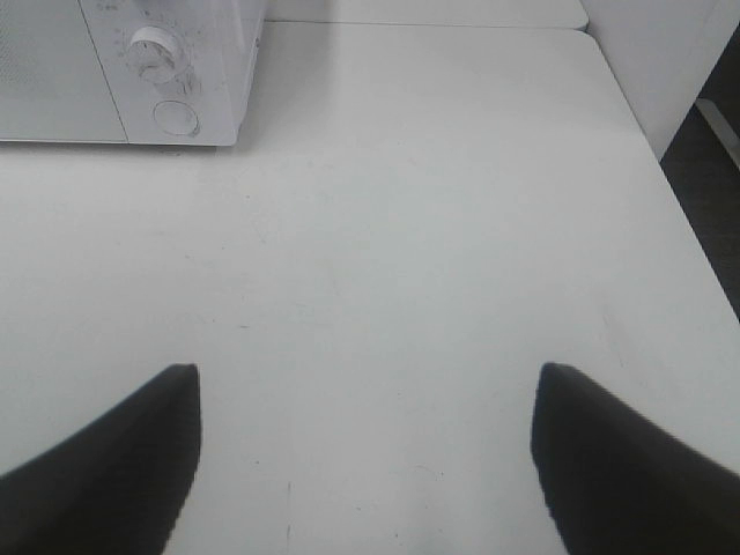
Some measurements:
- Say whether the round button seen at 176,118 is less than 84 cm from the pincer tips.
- Yes.
